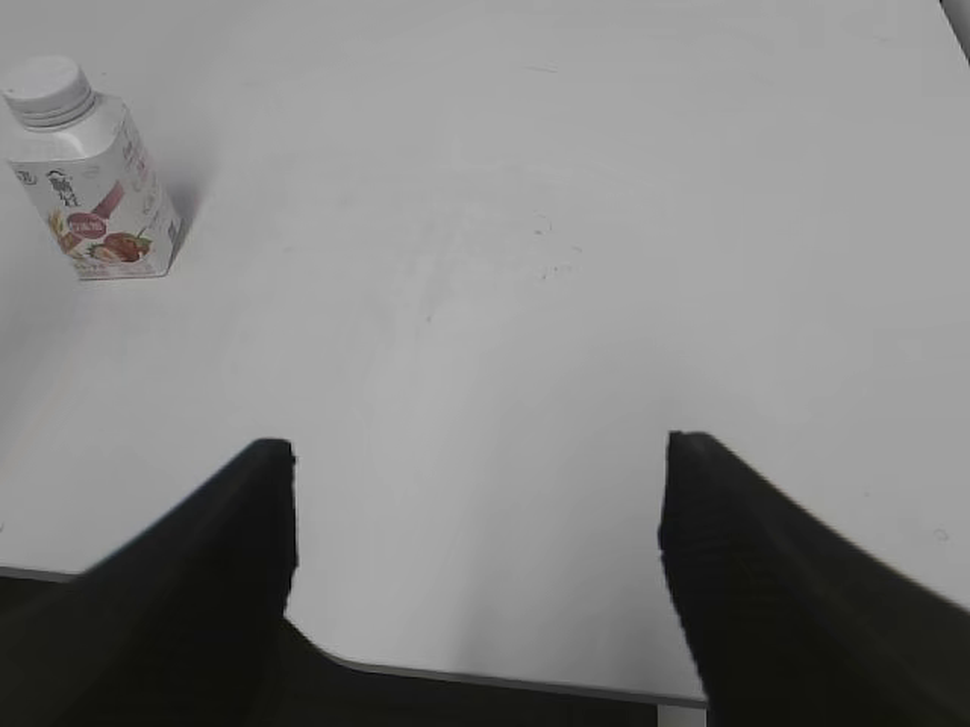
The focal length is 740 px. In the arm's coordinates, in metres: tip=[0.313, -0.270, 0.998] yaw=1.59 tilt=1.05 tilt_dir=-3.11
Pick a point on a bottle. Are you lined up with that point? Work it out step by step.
Bottle: at (96, 180)
Spot straight below the gripper: (485, 718)
Offset right in the image ≈ -0.192 m
Offset up in the image ≈ 0.238 m
Image right, in the arm's axes = (cos(yaw), sin(yaw)) = (cos(1.59), sin(1.59)) = (-0.019, 1.000)
Image up, in the arm's axes = (-sin(yaw), cos(yaw)) = (-1.000, -0.019)
Move = offset right · image right + offset up · image up = -0.192 · (-0.019, 1.000) + 0.238 · (-1.000, -0.019) = (-0.234, -0.197) m
Goal = tip + move = (0.313, -0.270) + (-0.234, -0.197) = (0.079, -0.467) m
Distance to move = √((-0.234)² + (-0.197)²) = 0.306 m
Lined up (within 0.02 m)? 0.306 ≥ 0.02, so no
